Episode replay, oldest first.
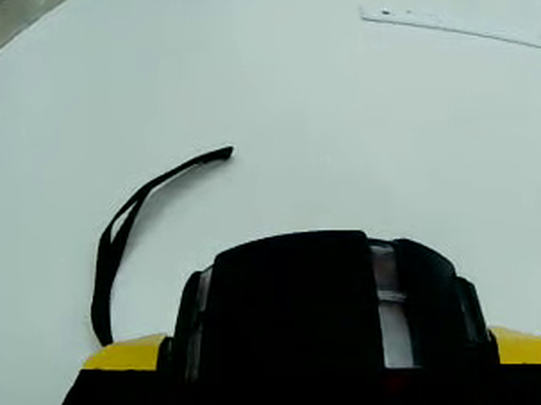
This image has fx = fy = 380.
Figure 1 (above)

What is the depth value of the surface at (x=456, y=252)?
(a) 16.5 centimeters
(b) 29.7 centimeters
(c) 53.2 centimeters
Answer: (a)
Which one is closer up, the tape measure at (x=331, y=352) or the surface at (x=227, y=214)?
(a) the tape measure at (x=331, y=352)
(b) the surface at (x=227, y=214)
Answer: (a)
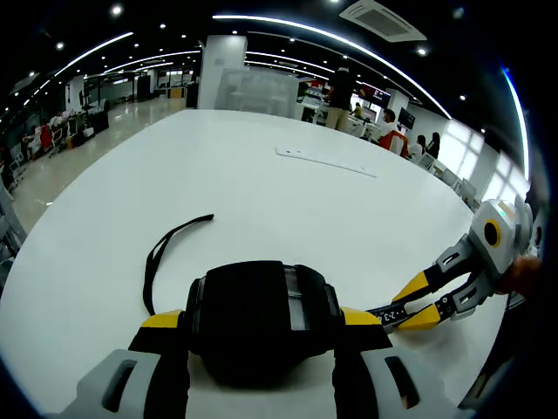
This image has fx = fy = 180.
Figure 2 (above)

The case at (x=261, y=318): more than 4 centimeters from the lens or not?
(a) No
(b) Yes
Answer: (b)
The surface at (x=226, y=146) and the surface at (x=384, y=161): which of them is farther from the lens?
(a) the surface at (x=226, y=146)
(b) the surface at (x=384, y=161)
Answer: (b)
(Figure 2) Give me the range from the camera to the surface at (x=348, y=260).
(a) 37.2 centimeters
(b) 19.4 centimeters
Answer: (b)
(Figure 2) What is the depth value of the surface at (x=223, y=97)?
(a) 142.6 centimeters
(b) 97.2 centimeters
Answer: (b)
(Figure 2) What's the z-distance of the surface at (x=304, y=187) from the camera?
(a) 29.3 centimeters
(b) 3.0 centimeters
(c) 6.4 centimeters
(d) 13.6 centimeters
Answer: (a)
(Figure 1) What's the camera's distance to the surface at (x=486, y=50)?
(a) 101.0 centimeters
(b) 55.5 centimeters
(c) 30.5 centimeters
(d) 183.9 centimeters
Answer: (c)
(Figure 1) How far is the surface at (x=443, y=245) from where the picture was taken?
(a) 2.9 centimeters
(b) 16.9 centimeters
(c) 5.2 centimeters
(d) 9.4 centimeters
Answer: (b)
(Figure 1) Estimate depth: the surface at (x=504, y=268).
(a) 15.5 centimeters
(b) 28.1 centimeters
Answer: (a)
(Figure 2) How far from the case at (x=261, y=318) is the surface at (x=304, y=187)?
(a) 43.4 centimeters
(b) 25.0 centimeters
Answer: (b)
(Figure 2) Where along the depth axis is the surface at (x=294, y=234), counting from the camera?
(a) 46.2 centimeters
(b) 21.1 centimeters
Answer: (b)
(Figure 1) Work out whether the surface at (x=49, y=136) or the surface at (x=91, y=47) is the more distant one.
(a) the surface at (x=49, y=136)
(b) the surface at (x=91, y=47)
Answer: (b)
